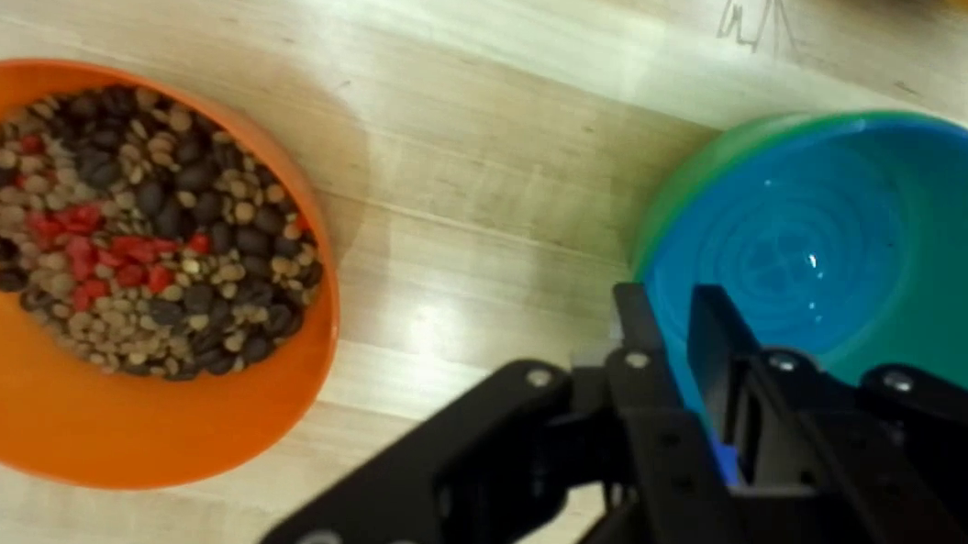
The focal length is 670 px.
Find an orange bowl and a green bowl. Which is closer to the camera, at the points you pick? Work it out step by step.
Orange bowl: at (149, 434), depth: about 20.4 cm
Green bowl: at (863, 231), depth: about 22.9 cm
Compare the depths: 20.4 < 22.9
Closer to the camera: orange bowl
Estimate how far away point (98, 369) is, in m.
0.216
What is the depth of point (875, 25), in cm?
21.1
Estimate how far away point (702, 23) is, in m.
0.206
